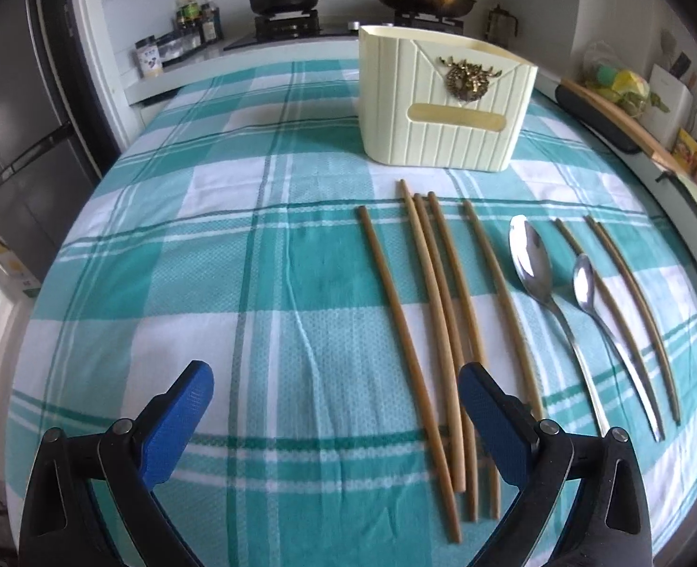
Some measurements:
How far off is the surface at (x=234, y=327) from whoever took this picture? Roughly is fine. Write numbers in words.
Seventeen centimetres.
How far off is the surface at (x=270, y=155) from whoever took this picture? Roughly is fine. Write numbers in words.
Twenty-seven centimetres.
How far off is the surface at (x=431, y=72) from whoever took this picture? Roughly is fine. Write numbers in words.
Eighteen centimetres.
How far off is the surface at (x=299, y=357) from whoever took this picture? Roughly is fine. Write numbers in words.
Sixteen centimetres.
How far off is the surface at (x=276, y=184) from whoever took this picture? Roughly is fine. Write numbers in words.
Twenty-five centimetres.
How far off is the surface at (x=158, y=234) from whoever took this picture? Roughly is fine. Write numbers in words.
Twenty-one centimetres.
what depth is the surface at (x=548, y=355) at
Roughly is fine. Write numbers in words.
Fifteen centimetres.
